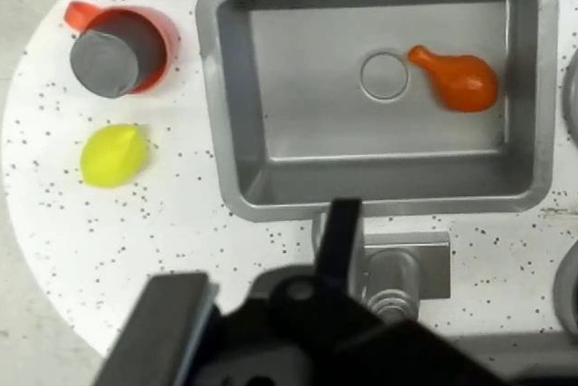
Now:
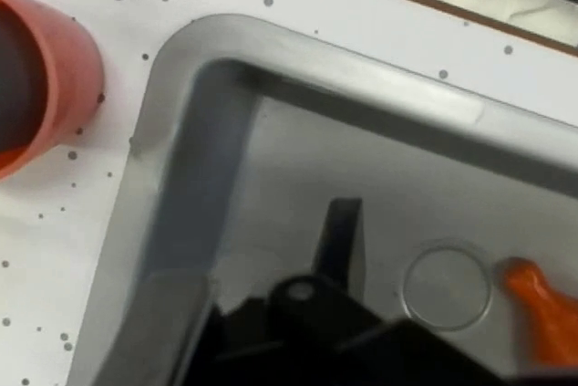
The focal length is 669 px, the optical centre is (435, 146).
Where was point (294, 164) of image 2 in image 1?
[282, 40]
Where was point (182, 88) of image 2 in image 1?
[213, 19]
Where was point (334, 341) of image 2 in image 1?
on the gripper
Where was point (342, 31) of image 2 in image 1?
out of view
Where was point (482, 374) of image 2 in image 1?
on the gripper
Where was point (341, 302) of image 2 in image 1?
on the gripper
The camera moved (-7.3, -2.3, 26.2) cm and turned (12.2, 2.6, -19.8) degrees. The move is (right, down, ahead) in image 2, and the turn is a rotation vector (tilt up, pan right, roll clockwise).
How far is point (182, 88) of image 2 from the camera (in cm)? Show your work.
Match in image 1: (213, 19)
Lens distortion: small
Without the rotation = (213, 19) rotated by (-12.2, -2.6, 19.8) degrees = (218, 88)
Disparity in x = 218 − 182 = 36 px
Pixels from centre = 218 − 435 = -217 px
Depth = (focal length × move right − pixels from centre × move ahead) / disparity = (669 × (-7.3) − (-217) × 26.2) / 36 = (-4883.7 − (-5685.4)) / 36 = 801.7 / 36 = 22.3 cm
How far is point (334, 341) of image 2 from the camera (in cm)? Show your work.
Match in image 1: it moves with the camera, so can't triangulate
Depth ≈ 10.2 cm
